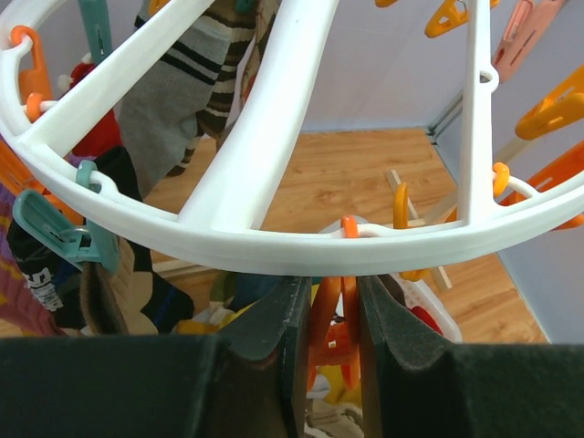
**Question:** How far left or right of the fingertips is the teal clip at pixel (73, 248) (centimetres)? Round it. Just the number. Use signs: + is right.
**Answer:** -12

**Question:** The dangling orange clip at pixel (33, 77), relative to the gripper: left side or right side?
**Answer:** left

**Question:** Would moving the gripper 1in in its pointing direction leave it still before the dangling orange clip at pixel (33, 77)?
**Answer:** Yes

